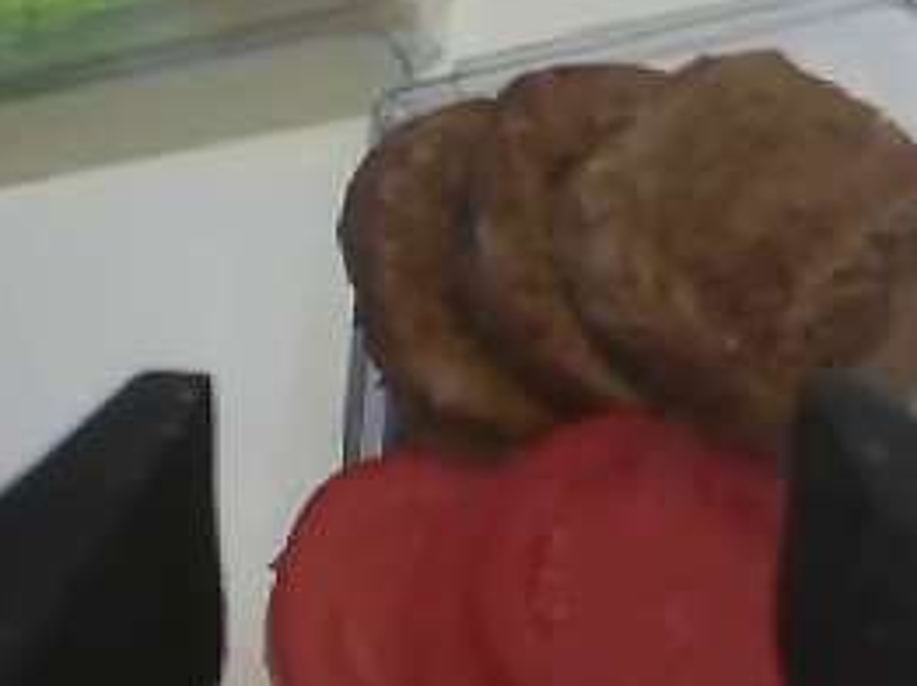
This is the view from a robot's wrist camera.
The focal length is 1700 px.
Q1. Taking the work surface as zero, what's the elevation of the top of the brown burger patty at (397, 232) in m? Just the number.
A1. 0.064

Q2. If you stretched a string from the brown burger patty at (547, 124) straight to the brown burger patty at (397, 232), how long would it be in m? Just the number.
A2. 0.042

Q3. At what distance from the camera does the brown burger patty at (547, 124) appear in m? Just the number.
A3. 0.380

